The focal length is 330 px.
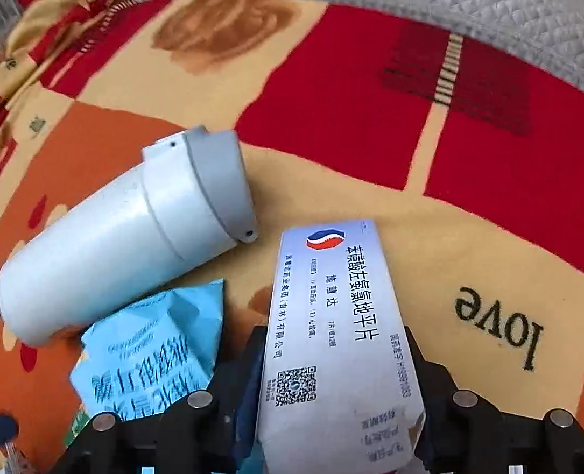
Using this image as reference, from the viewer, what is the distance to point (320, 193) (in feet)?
0.617

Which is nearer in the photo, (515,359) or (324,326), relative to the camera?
(324,326)

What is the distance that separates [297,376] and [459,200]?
13.8 cm

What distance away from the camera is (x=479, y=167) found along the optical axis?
0.175m

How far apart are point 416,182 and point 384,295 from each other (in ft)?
0.309

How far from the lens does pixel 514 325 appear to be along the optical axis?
13.6 centimetres

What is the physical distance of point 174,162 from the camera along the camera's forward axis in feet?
0.467

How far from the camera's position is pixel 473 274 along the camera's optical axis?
152mm

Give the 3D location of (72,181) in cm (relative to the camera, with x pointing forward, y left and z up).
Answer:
(24.8, 19.7, 5.2)

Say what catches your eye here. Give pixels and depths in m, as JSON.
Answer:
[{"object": "flask", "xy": [122, 247], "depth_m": 0.140}]

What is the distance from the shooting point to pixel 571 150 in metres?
0.165

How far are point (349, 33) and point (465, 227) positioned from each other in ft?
0.658

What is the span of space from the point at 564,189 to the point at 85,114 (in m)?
0.426

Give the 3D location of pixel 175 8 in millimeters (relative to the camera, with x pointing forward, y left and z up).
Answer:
(352, 166, 309)

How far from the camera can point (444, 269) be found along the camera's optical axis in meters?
0.156

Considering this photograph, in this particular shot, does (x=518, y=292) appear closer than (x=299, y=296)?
No

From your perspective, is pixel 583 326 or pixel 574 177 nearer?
pixel 583 326

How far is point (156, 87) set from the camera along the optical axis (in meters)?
0.272
